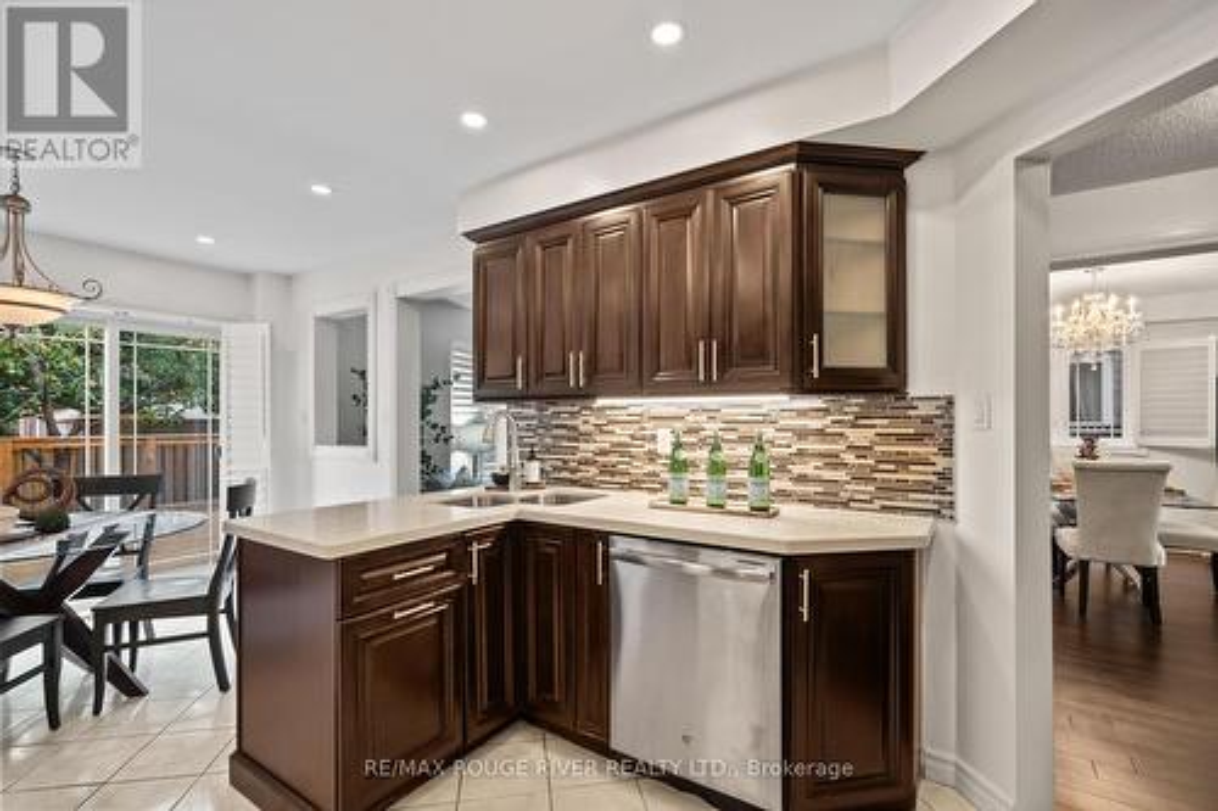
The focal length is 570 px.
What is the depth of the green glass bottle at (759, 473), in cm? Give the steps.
Edges: (759, 434), (759, 511)
Physical size ≈ 31.1 cm
Size in pixels = 511 - 434 = 77 px
Distance = focal length · physical size / size in pixels = 570 · 31.1 / 77 = 230.2 cm
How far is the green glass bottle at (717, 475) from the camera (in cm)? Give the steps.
Edges: (715, 432), (715, 508)
Physical size ≈ 31.8 cm
Size in pixels = 508 - 432 = 76 px
Distance = focal length · physical size / size in pixels = 570 · 31.8 / 76 = 238.5 cm
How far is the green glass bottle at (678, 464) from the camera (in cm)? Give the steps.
Edges: (678, 431), (677, 504)
Physical size ≈ 32.3 cm
Size in pixels = √((678 - 677)² + (504 - 431)²) = 73 px
Distance = focal length · physical size / size in pixels = 570 · 32.3 / 73 = 252.2 cm
